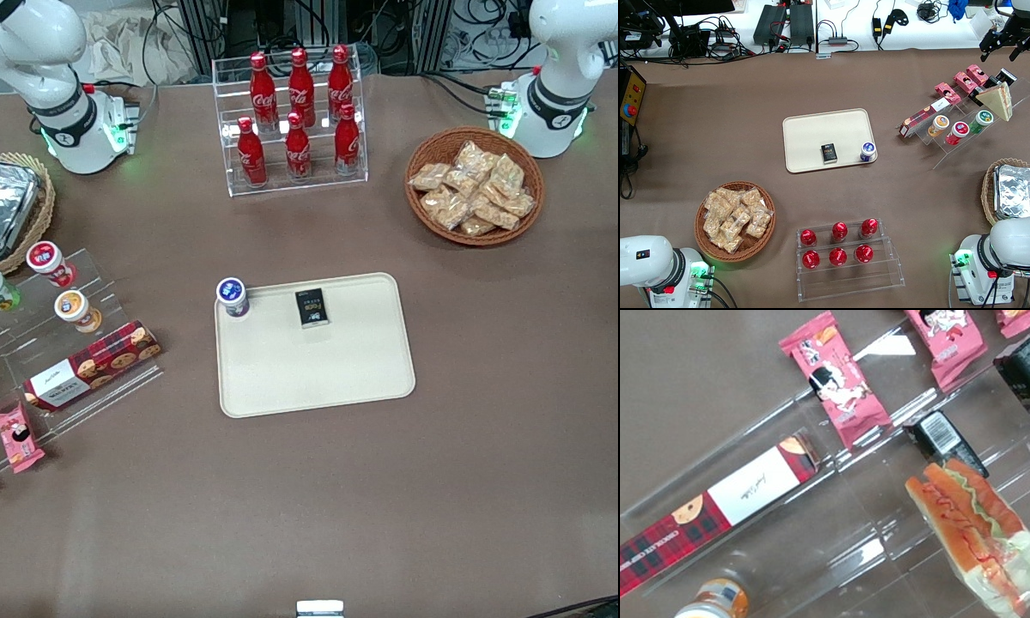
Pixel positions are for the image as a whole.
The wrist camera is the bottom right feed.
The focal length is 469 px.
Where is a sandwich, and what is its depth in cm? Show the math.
Position in the image: (979, 539)
Edge pixels: (949, 561), (1014, 511)
Size in pixels = sqrt((1014 - 949)^2 + (561 - 511)^2) = 82 px
Physical size ≈ 5.0 cm
Distance = focal length * physical size / size in pixels = 469 * 5.0 / 82 = 28.6 cm
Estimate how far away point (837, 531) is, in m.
0.535
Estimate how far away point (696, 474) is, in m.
0.522
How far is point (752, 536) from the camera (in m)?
0.536
